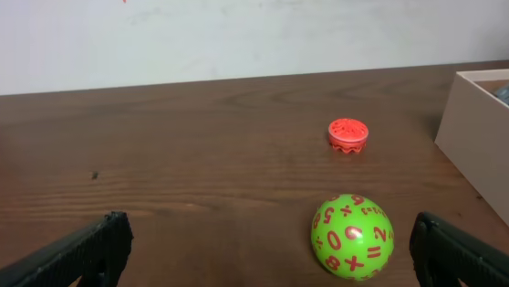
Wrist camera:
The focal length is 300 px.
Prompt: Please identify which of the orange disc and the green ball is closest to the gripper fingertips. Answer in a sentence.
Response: Comparing the orange disc with the green ball, the fingertips are nearer to the green ball.

